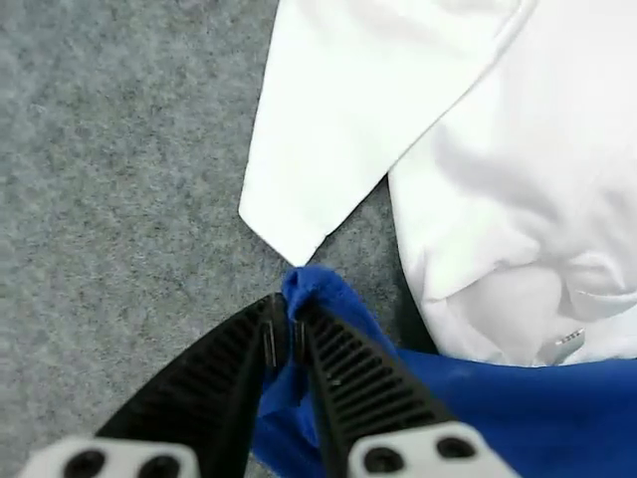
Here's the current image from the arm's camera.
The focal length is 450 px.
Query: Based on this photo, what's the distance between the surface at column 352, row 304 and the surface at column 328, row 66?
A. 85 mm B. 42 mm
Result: A
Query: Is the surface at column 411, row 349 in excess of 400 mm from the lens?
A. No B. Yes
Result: A
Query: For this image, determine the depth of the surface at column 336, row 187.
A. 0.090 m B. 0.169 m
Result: B
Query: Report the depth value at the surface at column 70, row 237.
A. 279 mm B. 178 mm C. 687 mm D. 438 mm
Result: B
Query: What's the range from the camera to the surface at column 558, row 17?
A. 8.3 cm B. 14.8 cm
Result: B
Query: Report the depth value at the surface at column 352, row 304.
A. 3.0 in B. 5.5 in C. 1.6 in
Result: B
